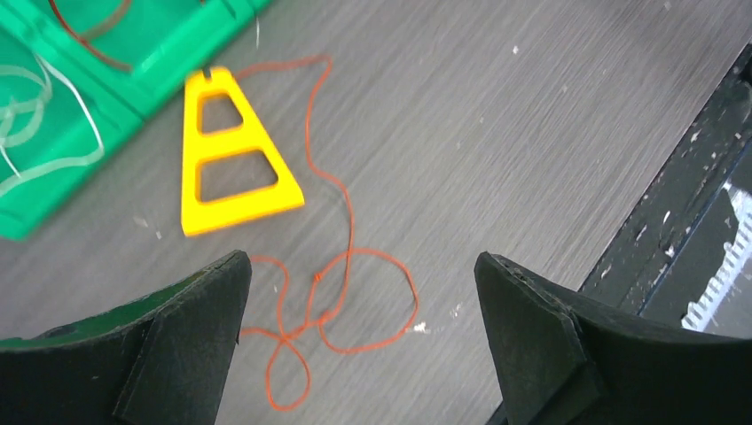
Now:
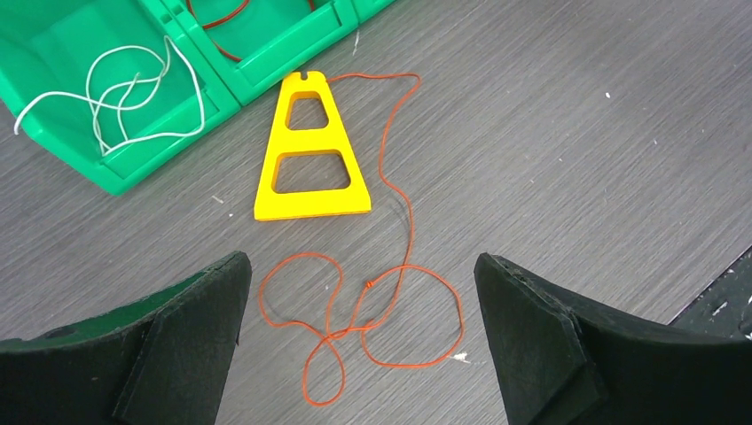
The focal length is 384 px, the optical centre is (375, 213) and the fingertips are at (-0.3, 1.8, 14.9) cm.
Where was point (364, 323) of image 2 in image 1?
[320, 316]
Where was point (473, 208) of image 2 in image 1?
[407, 182]
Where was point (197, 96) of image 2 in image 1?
[86, 117]
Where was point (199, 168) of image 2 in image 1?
[111, 193]
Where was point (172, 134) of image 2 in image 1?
[70, 163]
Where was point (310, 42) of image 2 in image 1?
[205, 38]
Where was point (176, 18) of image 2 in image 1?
[41, 32]
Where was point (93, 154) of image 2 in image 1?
out of view
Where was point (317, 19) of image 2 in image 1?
[209, 13]
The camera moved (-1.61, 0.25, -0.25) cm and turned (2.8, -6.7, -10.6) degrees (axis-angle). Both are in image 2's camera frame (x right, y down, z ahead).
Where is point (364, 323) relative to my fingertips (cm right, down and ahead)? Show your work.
Match in image 1: (320, 316)
Lens distortion: small
Without the rotation = (320, 316) rotated by (-2.8, 6.7, 10.6) degrees = (345, 327)
Disparity in x = 345 - 364 = -19 px
Pixels from centre = 345 - 375 = -30 px
Depth = (focal length · move right - pixels from centre · move ahead) / disparity = (384 · (-1.61) - (-30) · (-0.25)) / (-19) = (-618.24 - 7.5) / (-19) = -625.74 / (-19) = 32.9 cm
Right of the camera = (x - centre x) · depth / focal length = (364 - 375) · 32.9 / 384 = -0.9 cm
Down from the camera = (y - centre y) · depth / focal length = (323 - 213) · 32.9 / 384 = 9.4 cm
Offset = (right, down, depth) - fingertips = (-0.9, 9.4, 32.9) - (-0.3, 1.8, 14.9) = (-0.6, 7.6, 18.0) cm
Between the fingers? no
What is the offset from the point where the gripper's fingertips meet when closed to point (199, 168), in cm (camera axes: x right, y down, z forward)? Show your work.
Match in image 1: (111, 193)
Lens distortion: small
Without the rotation = (111, 193) rotated by (-2.8, 6.7, 10.6) degrees = (179, 172)
Disparity in x = 179 - 199 = -20 px
Pixels from centre = 179 - 375 = -196 px
Depth = (focal length · move right - pixels from centre · move ahead) / disparity = (384 · (-1.61) - (-196) · (-0.25)) / (-20) = (-618.24 - 49) / (-20) = -667.24 / (-20) = 33.4 cm
Right of the camera ≈ -15.5 cm
Down from the camera ≈ -3.9 cm
Offset = (right, down, depth) - fingertips = (-15.5, -3.9, 33.4) - (-0.3, 1.8, 14.9) = (-15.2, -5.7, 18.5) cm
Between the fingers? no
